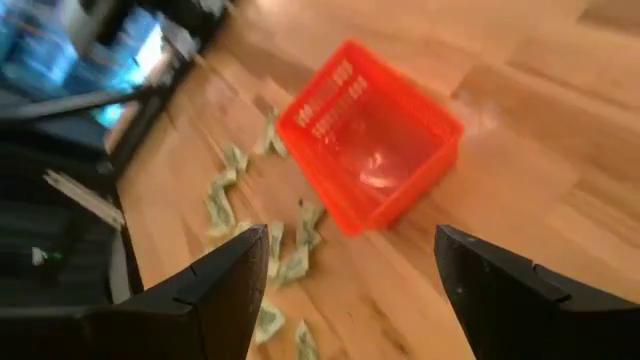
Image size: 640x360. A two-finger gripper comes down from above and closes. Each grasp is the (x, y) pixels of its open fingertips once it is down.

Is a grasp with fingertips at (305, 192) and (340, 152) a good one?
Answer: Yes

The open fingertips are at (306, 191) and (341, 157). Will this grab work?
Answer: Yes

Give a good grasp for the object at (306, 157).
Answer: [[379, 115], [431, 68]]

